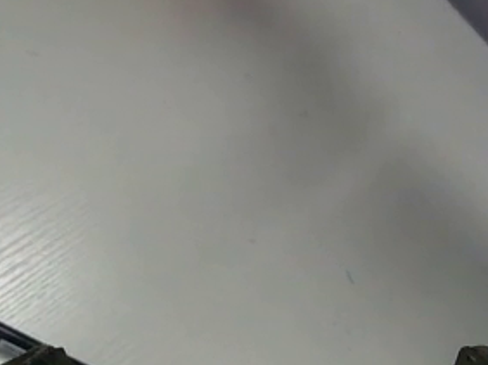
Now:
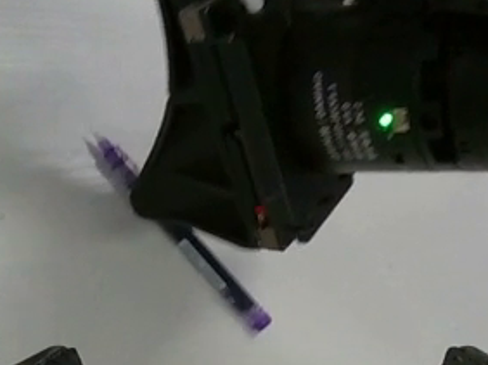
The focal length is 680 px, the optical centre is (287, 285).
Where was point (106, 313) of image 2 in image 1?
out of view
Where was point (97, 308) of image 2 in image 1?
out of view
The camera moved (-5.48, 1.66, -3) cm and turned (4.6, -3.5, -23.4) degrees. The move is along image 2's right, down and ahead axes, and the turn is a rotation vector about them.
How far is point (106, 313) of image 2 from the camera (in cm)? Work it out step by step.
In image 1: out of view, so can't triangulate
Depth by eye ~ 28.3 cm
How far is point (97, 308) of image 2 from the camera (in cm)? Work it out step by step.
In image 1: out of view, so can't triangulate
Depth by eye ~ 28.1 cm
